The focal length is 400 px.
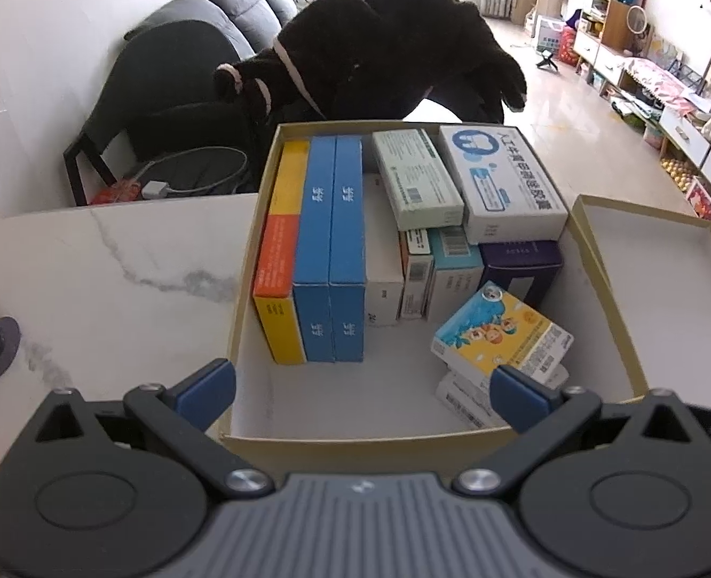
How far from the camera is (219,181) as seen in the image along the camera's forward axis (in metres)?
0.964

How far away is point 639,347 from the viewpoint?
0.324 metres

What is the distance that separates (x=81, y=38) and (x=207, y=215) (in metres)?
0.881

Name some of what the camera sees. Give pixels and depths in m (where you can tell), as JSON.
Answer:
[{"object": "dark round stand", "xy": [0, 347]}, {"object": "yellow-and-orange carton", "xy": [279, 256], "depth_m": 0.271}, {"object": "white-and-blue medicine box", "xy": [502, 181], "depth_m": 0.301}, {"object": "cardboard box", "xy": [249, 282], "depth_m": 0.254}, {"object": "yellow cartoon-printed box", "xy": [502, 338], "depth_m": 0.254}, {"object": "marble table", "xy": [109, 261], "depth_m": 0.401}]

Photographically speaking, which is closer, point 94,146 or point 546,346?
point 546,346

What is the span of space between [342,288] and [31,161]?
898 millimetres

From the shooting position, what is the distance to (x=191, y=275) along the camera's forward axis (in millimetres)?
388

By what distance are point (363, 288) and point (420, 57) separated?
0.751 metres

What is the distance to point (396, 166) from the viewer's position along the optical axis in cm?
32.1

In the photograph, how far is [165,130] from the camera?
3.355 ft

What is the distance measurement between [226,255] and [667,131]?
2.599m

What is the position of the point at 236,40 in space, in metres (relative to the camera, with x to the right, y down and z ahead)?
(-0.488, -0.995, 1.326)

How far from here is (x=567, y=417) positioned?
7.7 cm

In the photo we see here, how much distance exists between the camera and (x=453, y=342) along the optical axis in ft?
0.836

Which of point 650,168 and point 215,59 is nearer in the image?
point 215,59

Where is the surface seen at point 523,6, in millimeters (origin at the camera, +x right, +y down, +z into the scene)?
(1865, -3127, 3306)

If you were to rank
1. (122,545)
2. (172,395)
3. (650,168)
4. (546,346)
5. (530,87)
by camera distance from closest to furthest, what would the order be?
(122,545) → (172,395) → (546,346) → (650,168) → (530,87)

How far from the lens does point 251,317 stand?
0.842 feet
